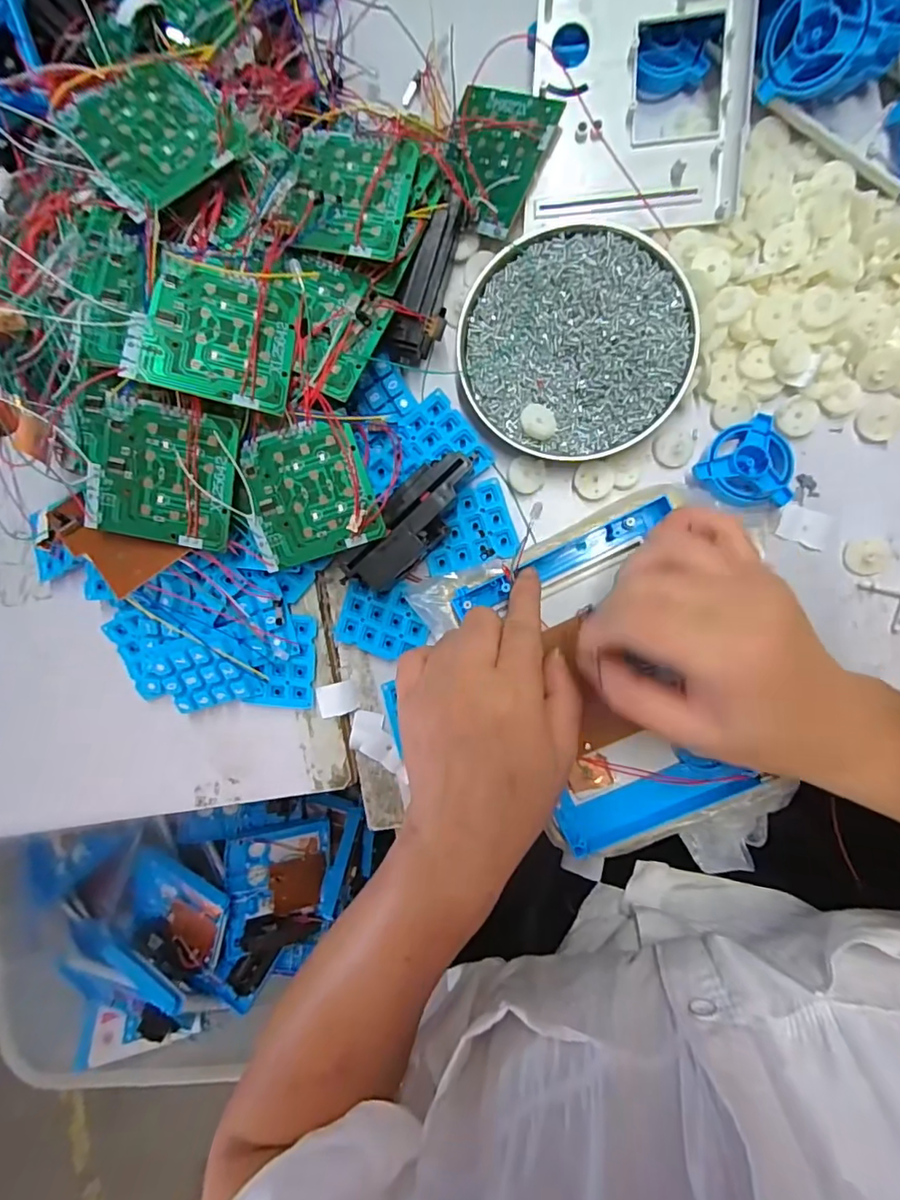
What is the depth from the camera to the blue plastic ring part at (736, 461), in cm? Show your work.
Edge pixels: (691, 470), (794, 470)
True span across the view: about 6.2 cm
Span in the image = 794 - 691 = 103 px
Focal length: about 530 px
Distance = focal length * true span / span in the image = 530 * 6.2 / 103 = 31.9 cm
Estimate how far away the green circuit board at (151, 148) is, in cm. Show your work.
Edge pixels: (95, 180), (216, 91)
True span across the view: about 7.6 cm
Span in the image = sqrt((216 - 95)^2 + (180 - 91)^2) = 150 px
Distance = focal length * true span / span in the image = 530 * 7.6 / 150 = 26.9 cm
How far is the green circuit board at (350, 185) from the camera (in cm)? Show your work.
Edge pixels: (360, 134), (336, 255)
True span across the view: about 6.8 cm
Span in the image = sqrt((360 - 336)^2 + (255 - 134)^2) = 123 px
Distance = focal length * true span / span in the image = 530 * 6.8 / 123 = 29.3 cm
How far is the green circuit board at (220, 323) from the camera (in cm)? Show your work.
Edge pixels: (128, 330), (293, 366)
True span across the view: about 8.5 cm
Span in the image = sqrt((293 - 128)^2 + (366 - 330)^2) = 169 px
Distance = focal length * true span / span in the image = 530 * 8.5 / 169 = 26.7 cm
